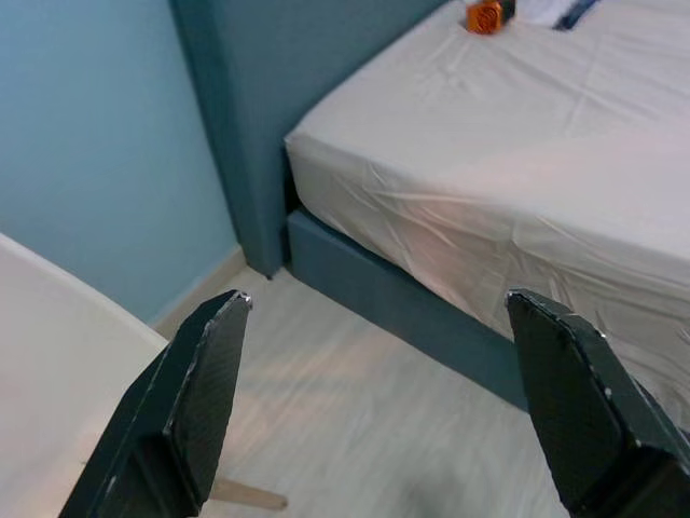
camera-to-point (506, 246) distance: 22.2 inches
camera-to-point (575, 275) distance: 20.9 inches
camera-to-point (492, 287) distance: 24.4 inches
